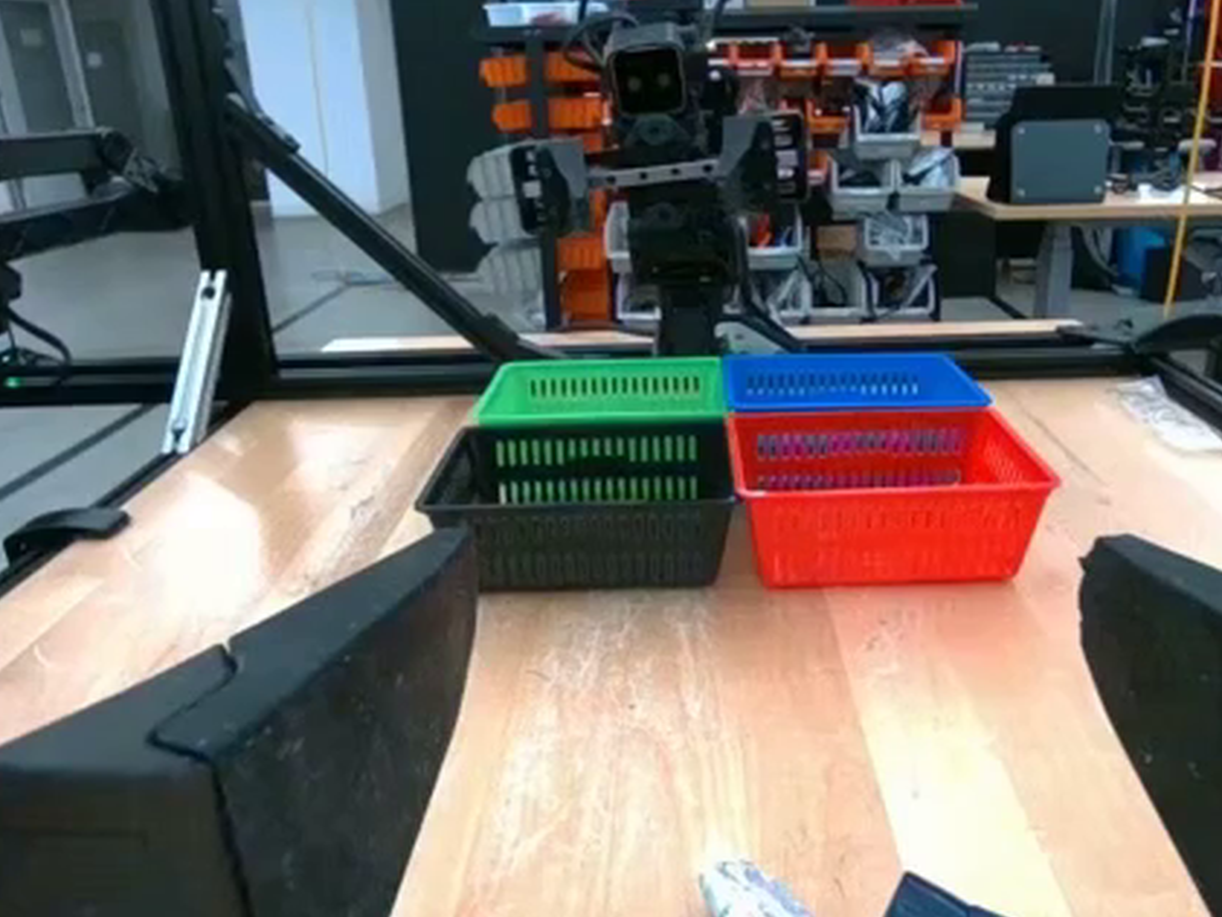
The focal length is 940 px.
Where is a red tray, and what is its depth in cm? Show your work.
Position in the image: (892, 497)
Opposite edges: (743, 502), (1048, 491)
Size in pixels = √((1048 - 743)² + (502 - 491)²) = 305 px
Physical size ≈ 13.9 cm
Depth = focal length · physical size / size in pixels = 940 · 13.9 / 305 = 42.8 cm
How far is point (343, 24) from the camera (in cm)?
453.1
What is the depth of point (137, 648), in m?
0.424
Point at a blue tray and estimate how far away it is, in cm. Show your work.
Position in the image: (796, 381)
Opposite edges: (727, 383), (976, 383)
Size in pixels = 976 - 727 = 249 px
Physical size ≈ 15.5 cm
Depth = focal length · physical size / size in pixels = 940 · 15.5 / 249 = 58.5 cm
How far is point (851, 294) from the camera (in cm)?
236.0
